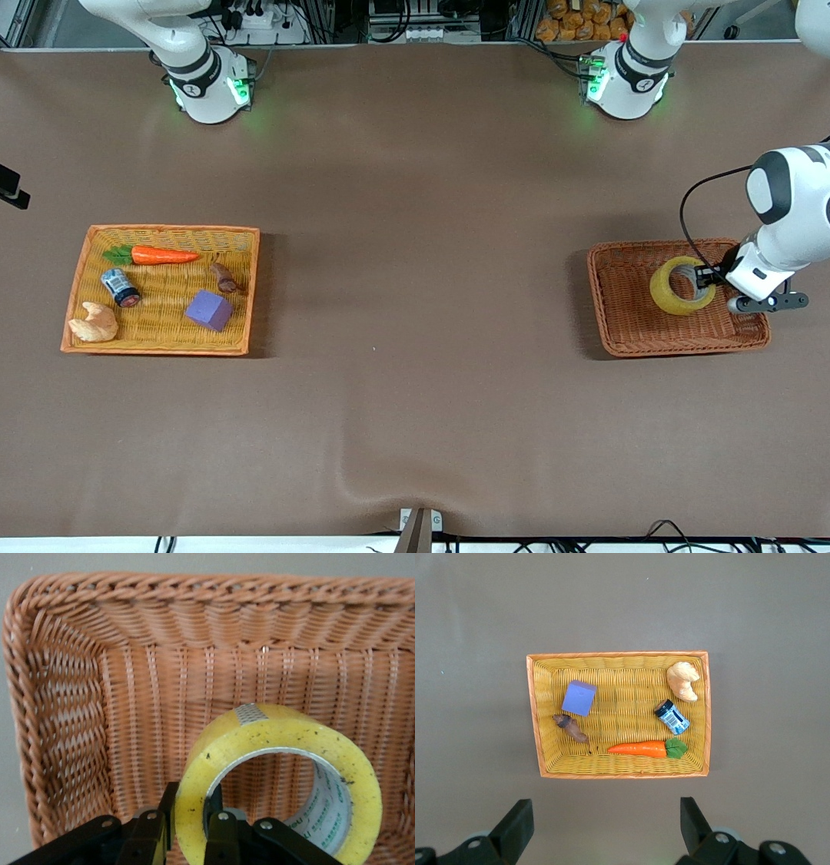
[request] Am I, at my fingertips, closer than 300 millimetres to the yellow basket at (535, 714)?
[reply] nope
